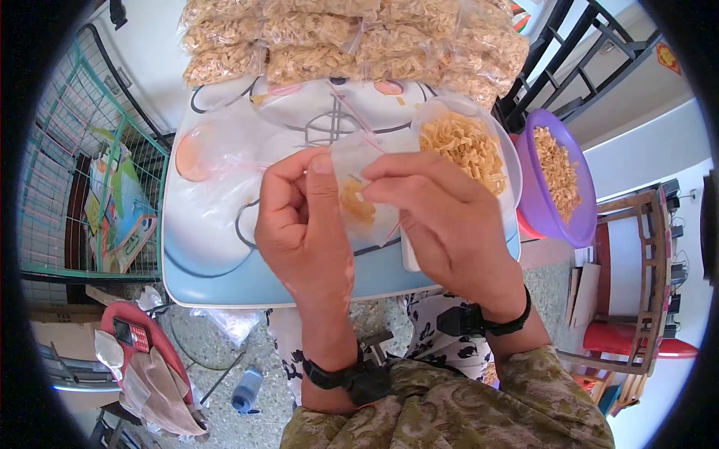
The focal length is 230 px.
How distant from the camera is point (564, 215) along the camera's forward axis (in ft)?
1.596

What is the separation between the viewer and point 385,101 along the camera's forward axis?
0.337 metres

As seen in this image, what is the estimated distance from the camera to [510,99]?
3.485ft

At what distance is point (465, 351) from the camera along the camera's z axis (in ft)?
1.211

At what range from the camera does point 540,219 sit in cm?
41.7

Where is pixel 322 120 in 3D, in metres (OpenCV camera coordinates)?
(-0.067, -0.151, 0.307)

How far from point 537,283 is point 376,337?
97.2cm

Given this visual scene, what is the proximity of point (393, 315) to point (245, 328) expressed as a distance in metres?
0.528

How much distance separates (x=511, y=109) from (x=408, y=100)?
1.220 meters

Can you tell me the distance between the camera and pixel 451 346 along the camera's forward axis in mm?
385

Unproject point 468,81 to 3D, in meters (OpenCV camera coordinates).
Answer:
(0.189, -0.272, 0.344)

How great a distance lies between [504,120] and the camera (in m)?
1.170

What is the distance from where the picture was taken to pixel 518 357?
0.695 feet

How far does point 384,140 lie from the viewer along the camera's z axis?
1.072 feet

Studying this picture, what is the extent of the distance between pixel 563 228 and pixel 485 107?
0.303 metres

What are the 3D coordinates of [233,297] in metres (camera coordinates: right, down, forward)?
(-0.180, 0.097, 0.257)
